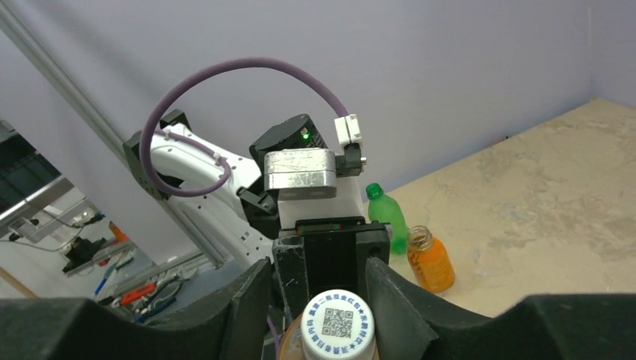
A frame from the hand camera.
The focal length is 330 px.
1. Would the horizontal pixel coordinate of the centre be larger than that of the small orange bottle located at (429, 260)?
No.
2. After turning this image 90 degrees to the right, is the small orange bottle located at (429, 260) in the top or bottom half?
Bottom.
